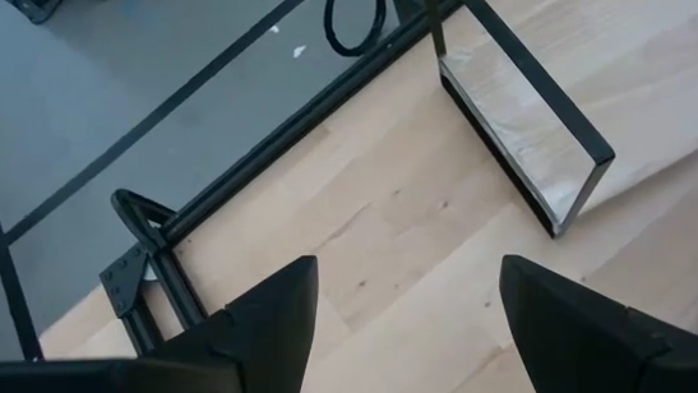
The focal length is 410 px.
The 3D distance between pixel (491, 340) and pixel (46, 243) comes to 192.0 centimetres.
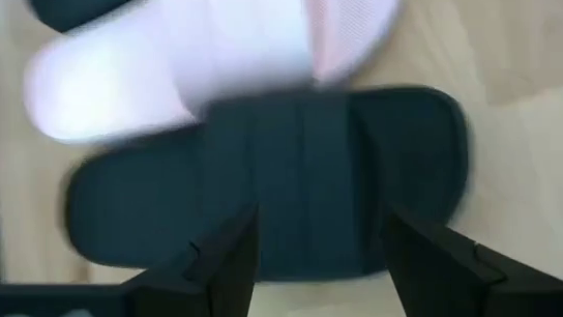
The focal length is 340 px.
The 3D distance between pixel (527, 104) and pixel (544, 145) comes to 2.2 centimetres.
